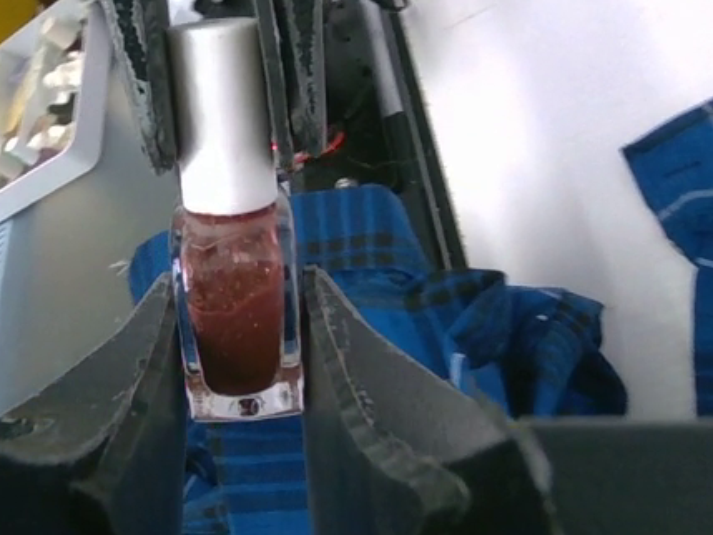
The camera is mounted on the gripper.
Prompt: How far is the cap @ (216, 72) away from the nail polish bottle @ (231, 226)? Use cm. Answer in a sentence.
Response: The 3D distance between the cap @ (216, 72) and the nail polish bottle @ (231, 226) comes to 2.4 centimeters.

Prompt: Width of the nail polish bottle please. Use cm. Answer in a sentence.
Response: The nail polish bottle is approximately 1.9 centimeters in width.

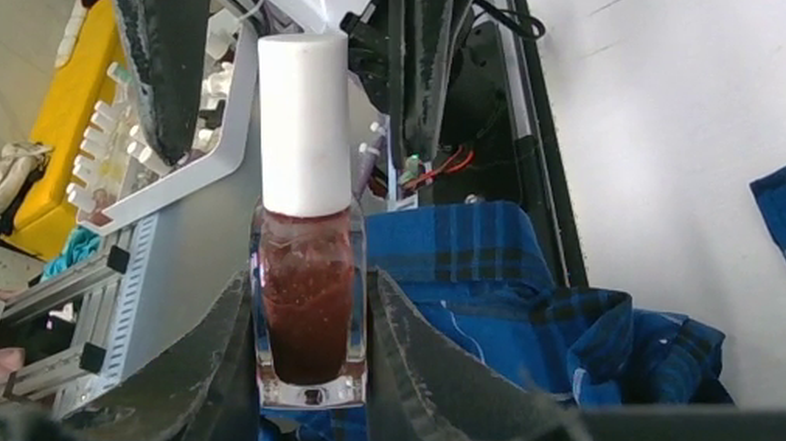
Prompt: How far is the cap @ (302, 58) away from the nail polish bottle @ (306, 232)? Use cm. Answer in a sentence.
Response: The 3D distance between the cap @ (302, 58) and the nail polish bottle @ (306, 232) comes to 2.9 centimeters.

